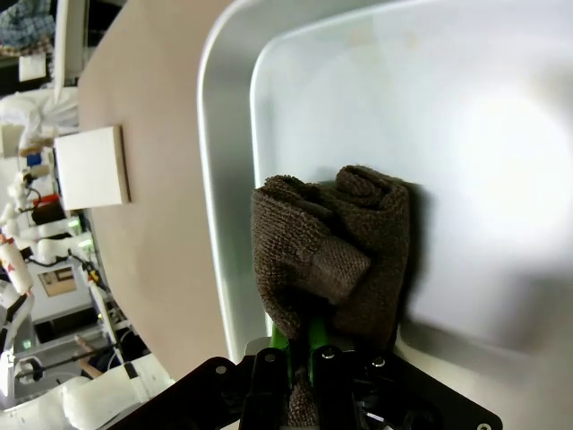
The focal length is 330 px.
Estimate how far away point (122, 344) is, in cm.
208.3
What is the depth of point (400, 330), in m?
0.134
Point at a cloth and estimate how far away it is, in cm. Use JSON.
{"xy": [331, 244], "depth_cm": 11.2}
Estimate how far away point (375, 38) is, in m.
0.109
